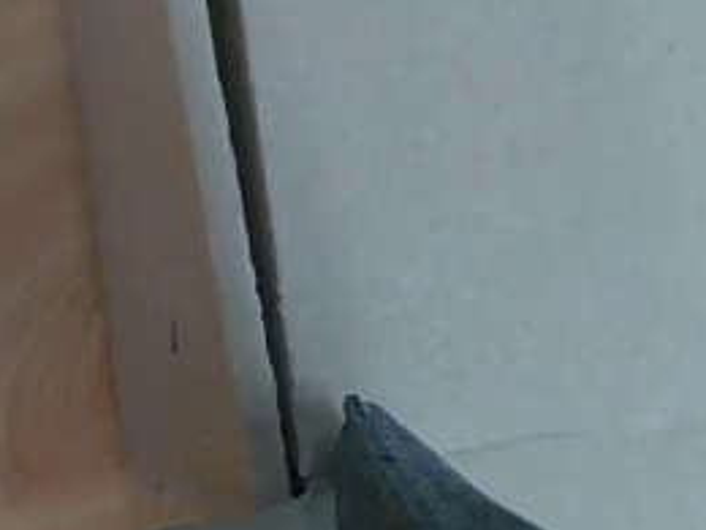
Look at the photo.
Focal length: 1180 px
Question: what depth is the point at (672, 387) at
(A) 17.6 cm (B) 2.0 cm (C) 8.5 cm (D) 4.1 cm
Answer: A

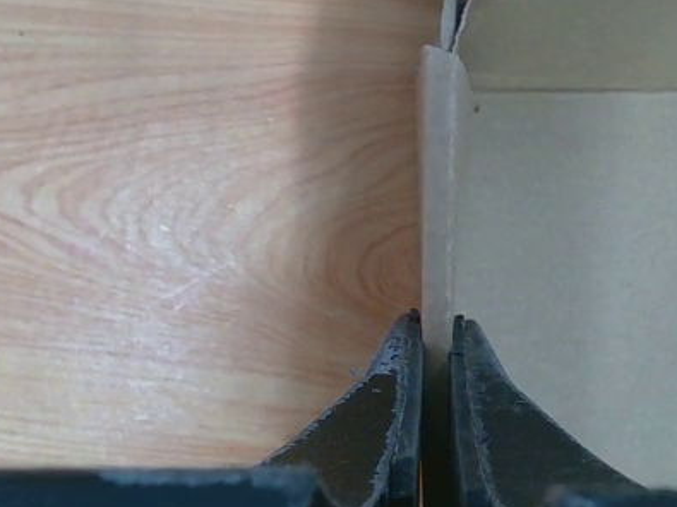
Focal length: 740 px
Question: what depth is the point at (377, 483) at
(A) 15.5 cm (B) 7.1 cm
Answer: B

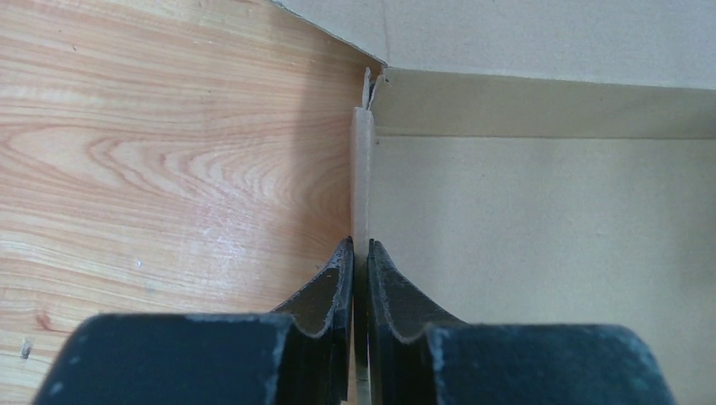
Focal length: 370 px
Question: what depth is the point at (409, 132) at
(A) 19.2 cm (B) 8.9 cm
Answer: A

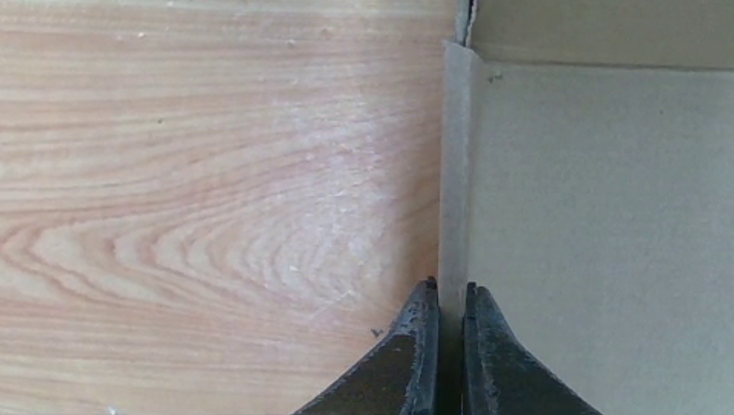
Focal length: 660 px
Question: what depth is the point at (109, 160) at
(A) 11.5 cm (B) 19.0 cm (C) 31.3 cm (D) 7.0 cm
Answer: B

